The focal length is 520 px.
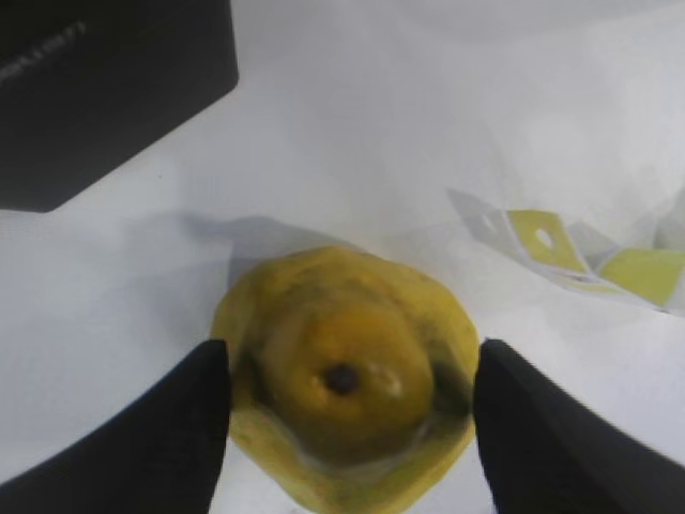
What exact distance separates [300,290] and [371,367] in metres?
0.026

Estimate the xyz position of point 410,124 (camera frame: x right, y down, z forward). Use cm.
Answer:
(2.3, -3.8, 17.6)

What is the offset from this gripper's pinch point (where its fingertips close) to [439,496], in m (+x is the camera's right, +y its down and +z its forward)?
(0.031, 0.056, 0.060)

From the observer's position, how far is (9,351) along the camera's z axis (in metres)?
0.157

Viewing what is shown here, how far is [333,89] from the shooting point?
172 mm

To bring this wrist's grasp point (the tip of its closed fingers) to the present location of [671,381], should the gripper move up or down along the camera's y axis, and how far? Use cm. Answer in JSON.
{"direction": "down", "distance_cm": 2.1}

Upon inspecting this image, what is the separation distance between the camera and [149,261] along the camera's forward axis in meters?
0.163

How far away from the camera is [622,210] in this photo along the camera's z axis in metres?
0.190

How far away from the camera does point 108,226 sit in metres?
0.161

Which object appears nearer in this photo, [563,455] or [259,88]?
[563,455]

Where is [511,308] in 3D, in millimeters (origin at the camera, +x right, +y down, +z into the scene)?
(59, 24, 184)

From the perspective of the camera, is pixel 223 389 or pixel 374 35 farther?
pixel 374 35

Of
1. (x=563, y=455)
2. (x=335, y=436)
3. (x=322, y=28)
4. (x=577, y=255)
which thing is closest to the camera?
(x=563, y=455)

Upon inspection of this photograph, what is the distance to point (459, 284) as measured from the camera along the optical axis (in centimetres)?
18.0

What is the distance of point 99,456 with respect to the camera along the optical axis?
0.074 meters

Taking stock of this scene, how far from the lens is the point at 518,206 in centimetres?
18.3

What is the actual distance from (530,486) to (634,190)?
13.7cm

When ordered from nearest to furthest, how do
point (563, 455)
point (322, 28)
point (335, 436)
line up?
point (563, 455) → point (335, 436) → point (322, 28)

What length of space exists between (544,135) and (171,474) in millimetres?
158

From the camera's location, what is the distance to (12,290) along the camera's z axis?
15.7 centimetres

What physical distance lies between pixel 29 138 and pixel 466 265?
0.132 metres

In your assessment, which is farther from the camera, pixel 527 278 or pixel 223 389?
pixel 527 278

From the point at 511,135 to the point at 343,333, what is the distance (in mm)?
112

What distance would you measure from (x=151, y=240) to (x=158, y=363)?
0.038 m

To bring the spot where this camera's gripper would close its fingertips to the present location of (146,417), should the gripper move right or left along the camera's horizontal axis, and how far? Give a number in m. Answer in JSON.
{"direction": "left", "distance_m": 0.034}

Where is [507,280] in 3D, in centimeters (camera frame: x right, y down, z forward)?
(5.7, 1.4, 18.3)

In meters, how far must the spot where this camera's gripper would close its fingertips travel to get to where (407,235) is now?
0.068
